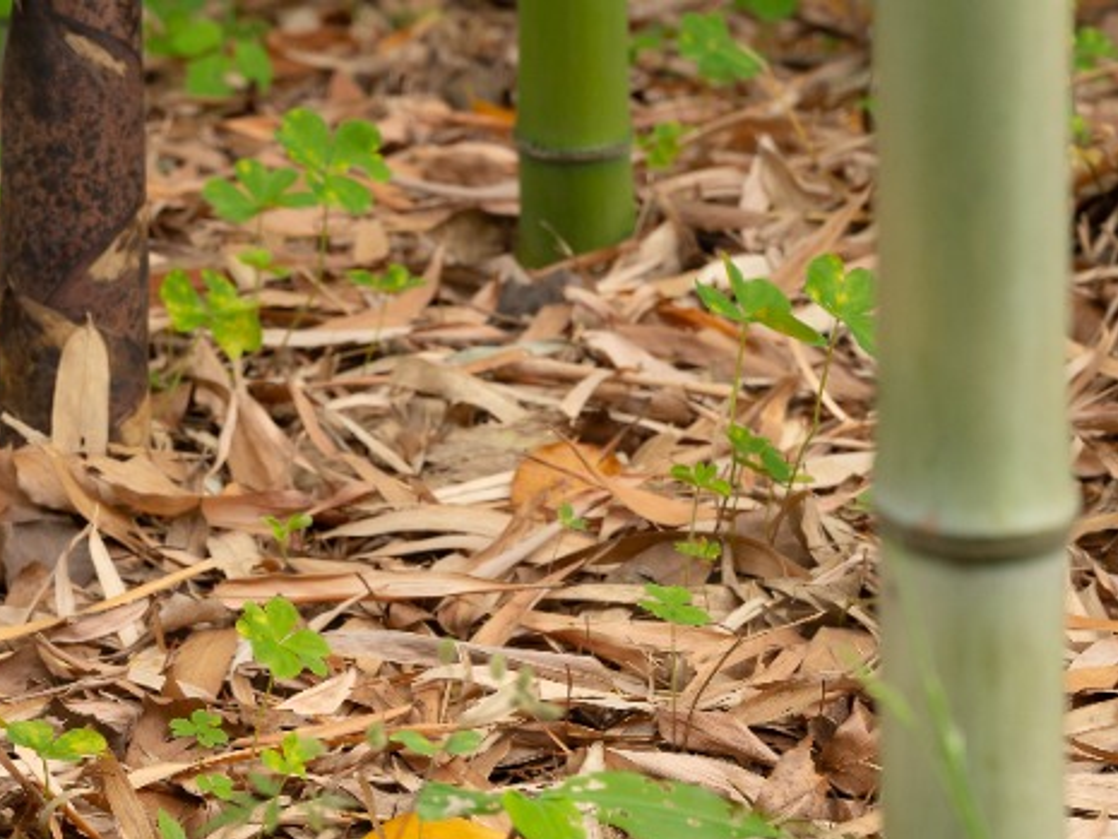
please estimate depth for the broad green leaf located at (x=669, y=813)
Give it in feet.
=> 5.8 feet.
